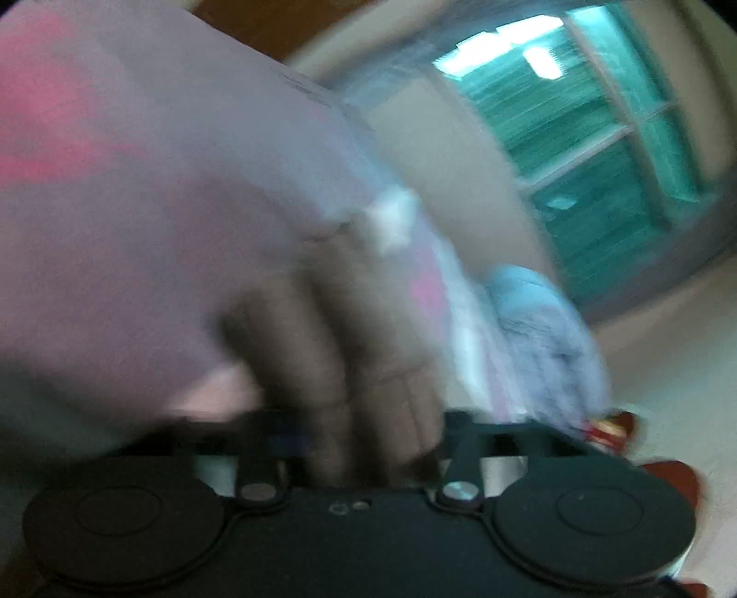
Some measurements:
I'd like the distance from the camera to the spot at pixel (215, 441). Report lengths in centimeters. Answer: Roughly 7.8 cm.
Depth estimate for the spot at pixel (487, 479), please. Report lengths in centimeters. Answer: Looks like 6.5 cm.
What depth would a depth sensor at the camera report for the spot at pixel (332, 50) in centimeters? Answer: The depth is 127.6 cm.
How much distance separates the camera from the spot at pixel (509, 386) in centimeters? Answer: Estimated at 58.1 cm.
Find the distance between the spot at pixel (362, 578) and the camera. Report lengths in centimeters. Answer: Looks like 4.0 cm.
I'd like the distance from the camera to the spot at pixel (656, 326). Report lengths in centimeters. Answer: Approximately 166.3 cm.
